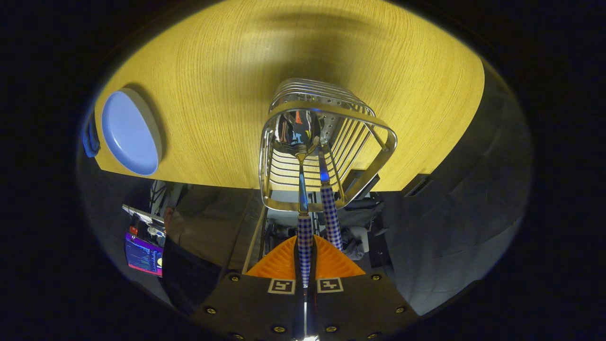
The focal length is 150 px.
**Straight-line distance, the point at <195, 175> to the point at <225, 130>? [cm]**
13.7 cm

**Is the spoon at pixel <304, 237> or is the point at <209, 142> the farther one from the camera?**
The point at <209, 142>

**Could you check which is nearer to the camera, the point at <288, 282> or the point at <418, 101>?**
The point at <288, 282>

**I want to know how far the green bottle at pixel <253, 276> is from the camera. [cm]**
I don't see the green bottle anywhere in the frame.

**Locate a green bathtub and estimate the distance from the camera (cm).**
I can't tell, because I don't see any green bathtub.

